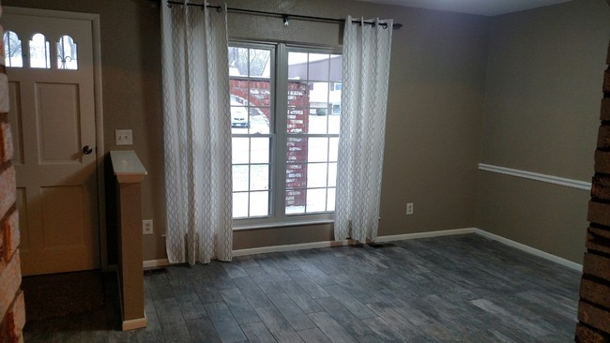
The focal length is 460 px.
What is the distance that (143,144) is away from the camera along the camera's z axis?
3.66 meters

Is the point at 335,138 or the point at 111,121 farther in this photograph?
the point at 335,138

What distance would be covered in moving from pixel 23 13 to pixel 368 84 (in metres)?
2.77

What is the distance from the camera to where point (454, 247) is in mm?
4555

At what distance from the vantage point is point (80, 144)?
3.50 metres

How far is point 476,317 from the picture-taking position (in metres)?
3.05

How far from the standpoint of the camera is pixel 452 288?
3537 millimetres

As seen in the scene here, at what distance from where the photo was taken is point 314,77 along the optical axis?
4.24m

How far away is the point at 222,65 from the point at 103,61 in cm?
89

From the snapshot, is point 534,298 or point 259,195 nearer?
point 534,298

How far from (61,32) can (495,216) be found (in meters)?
4.33

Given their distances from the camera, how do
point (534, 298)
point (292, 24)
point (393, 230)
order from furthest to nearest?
point (393, 230), point (292, 24), point (534, 298)

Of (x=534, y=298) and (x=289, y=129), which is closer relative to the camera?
(x=534, y=298)

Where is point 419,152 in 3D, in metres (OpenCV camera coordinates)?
(1.17, -0.20, 4.70)

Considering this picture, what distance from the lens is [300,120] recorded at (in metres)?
4.25

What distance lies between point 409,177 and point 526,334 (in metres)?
2.11

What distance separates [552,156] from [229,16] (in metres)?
3.13

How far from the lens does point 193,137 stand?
3.68 meters

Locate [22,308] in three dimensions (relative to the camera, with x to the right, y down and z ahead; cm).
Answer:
(-54, 26, 88)

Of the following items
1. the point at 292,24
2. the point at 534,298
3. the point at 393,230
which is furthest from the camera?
the point at 393,230

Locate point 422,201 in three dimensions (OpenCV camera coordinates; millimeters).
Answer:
(1236, 320, 4812)

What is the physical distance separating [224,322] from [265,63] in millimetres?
2234

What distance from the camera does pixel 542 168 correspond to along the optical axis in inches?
169
